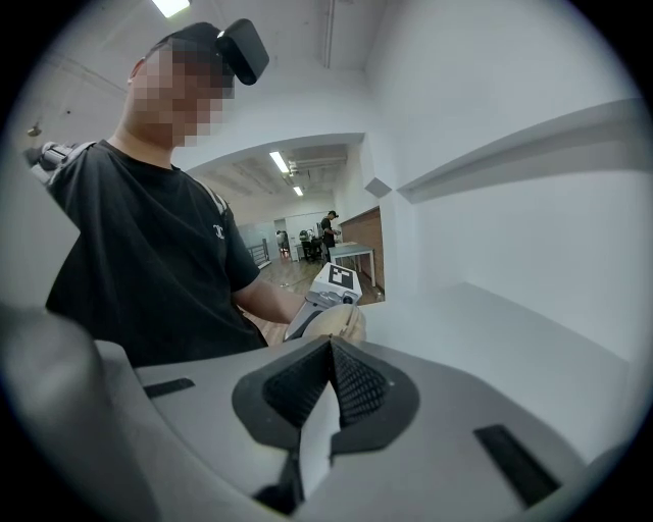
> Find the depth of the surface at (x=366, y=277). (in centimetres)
~363.0 cm
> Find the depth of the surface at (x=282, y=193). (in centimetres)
~530.3 cm
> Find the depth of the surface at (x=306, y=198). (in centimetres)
~537.3 cm
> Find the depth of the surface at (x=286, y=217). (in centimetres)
~547.0 cm
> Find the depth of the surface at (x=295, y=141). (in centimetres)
~135.7 cm
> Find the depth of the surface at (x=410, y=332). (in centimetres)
~52.2 cm
